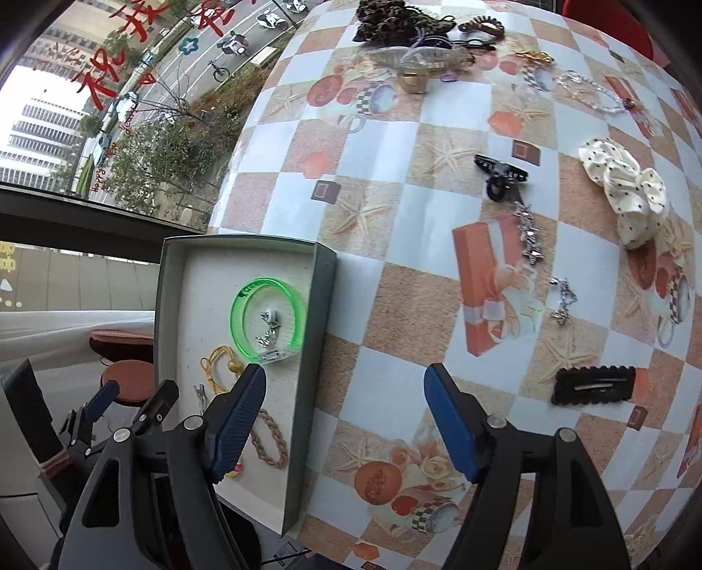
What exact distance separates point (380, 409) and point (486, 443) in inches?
5.53

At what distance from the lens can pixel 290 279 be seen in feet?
0.759

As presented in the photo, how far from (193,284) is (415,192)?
0.850 feet

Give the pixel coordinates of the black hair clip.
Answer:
(592, 386)

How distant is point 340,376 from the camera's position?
8.42 inches

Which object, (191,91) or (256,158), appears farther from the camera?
(191,91)

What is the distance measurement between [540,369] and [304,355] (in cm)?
17.5

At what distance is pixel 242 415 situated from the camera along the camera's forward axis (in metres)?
0.088

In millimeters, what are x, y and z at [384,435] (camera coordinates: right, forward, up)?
(32, 197, -110)

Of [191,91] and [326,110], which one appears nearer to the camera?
[326,110]

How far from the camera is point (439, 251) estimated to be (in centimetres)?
18.8

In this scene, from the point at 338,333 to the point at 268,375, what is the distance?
0.080 metres

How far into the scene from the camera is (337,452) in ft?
0.695

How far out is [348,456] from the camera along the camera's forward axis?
0.208 metres

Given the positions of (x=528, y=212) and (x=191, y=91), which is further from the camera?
(x=191, y=91)

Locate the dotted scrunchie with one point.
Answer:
(632, 193)

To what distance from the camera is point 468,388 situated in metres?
0.174

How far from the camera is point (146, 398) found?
0.427 metres

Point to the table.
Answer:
[395, 184]

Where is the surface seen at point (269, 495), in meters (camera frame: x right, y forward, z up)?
(-0.084, 0.237, -0.220)
